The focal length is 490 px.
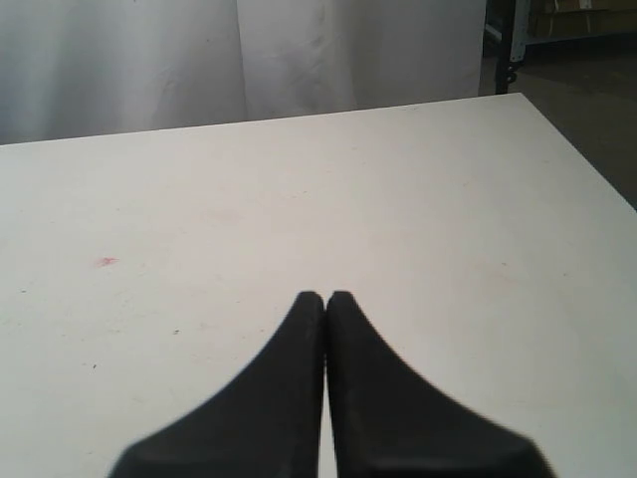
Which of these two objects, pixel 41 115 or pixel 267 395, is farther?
pixel 41 115

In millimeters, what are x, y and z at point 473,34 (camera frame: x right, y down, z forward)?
(268, -317, 851)

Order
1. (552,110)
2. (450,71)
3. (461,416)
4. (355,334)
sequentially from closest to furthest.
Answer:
(461,416)
(355,334)
(450,71)
(552,110)

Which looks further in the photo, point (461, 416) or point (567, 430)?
point (567, 430)

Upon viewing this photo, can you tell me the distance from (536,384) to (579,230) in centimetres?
17.5

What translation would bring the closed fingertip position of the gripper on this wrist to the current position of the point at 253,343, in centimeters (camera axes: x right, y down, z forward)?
(-4.8, 5.6, 23.3)

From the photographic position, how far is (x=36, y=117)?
32.14 inches

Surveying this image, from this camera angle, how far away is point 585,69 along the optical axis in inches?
107.03

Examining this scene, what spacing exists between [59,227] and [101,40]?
1.316 feet

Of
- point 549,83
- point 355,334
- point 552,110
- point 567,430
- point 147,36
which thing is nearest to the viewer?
point 355,334

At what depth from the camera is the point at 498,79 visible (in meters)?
0.934

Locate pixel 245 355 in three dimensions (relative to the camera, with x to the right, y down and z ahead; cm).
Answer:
(-5.1, 9.6, 34.6)

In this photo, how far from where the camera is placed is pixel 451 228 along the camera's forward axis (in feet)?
1.452

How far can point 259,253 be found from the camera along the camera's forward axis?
438 mm

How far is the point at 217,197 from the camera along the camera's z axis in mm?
524

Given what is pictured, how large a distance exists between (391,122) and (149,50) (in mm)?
418

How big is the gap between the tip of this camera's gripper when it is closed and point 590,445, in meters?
0.230

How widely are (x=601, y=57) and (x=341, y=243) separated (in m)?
3.053

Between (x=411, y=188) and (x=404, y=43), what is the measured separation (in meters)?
0.413

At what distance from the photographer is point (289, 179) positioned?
542 mm

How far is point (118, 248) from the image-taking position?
464 millimetres

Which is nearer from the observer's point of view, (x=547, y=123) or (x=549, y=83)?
(x=547, y=123)

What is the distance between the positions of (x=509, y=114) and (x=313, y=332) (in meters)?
0.603

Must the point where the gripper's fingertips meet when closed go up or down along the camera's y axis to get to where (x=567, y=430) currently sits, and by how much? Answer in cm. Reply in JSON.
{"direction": "down", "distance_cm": 8.6}

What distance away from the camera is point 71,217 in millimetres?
516

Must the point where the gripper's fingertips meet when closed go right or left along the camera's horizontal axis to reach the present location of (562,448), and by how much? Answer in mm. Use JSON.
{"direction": "right", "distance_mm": 133}

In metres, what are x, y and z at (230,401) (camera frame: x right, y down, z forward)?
(-0.012, 0.026, 0.070)
